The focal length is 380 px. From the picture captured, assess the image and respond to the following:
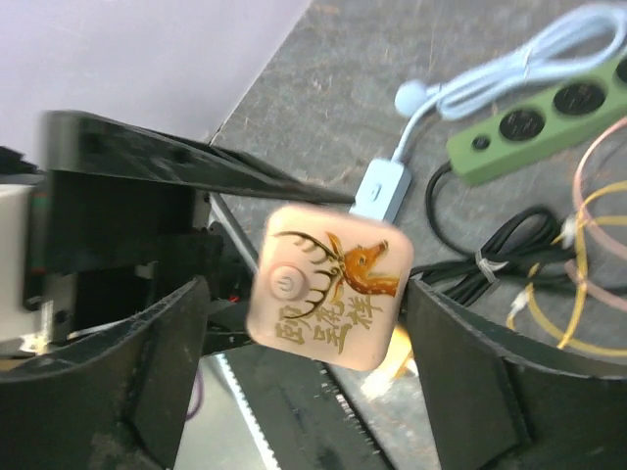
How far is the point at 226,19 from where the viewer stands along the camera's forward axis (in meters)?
0.611

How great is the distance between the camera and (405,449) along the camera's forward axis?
0.358 m

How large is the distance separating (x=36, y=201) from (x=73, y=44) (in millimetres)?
517

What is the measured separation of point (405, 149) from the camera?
1.427ft

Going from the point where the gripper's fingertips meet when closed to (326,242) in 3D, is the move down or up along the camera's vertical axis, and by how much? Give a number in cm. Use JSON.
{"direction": "up", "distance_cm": 1.8}

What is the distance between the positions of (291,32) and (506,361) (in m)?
0.641

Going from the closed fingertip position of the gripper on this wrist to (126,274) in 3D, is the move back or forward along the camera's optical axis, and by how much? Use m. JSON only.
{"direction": "forward", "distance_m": 0.037}

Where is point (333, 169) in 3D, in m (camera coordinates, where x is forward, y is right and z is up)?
(0.489, 0.028, 0.084)

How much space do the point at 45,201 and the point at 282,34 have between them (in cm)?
59.0

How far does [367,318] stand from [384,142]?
347 millimetres

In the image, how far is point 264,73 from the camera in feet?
2.055

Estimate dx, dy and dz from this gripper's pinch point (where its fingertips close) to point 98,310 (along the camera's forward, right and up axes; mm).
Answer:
(30, -98, -15)

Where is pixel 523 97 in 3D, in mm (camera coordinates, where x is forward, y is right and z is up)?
(370, 207, 135)

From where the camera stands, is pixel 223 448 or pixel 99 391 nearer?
pixel 99 391

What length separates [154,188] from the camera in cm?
17.8

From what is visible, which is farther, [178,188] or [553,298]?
[553,298]

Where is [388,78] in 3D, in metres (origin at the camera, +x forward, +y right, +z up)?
(0.473, 0.095, 0.195)

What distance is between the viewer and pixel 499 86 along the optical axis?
37.0 cm

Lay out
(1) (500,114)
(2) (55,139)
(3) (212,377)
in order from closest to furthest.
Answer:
1. (2) (55,139)
2. (1) (500,114)
3. (3) (212,377)

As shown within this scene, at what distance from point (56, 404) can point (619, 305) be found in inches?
14.21

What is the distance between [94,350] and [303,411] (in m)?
0.389

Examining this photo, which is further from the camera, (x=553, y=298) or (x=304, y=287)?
(x=553, y=298)

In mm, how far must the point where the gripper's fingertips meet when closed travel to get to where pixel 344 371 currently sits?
297

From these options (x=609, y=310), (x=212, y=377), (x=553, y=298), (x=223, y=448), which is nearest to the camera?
(x=609, y=310)

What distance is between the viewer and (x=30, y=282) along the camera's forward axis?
14.7 cm

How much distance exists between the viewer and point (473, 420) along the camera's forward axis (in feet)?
0.295

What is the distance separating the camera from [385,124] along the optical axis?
45.9cm
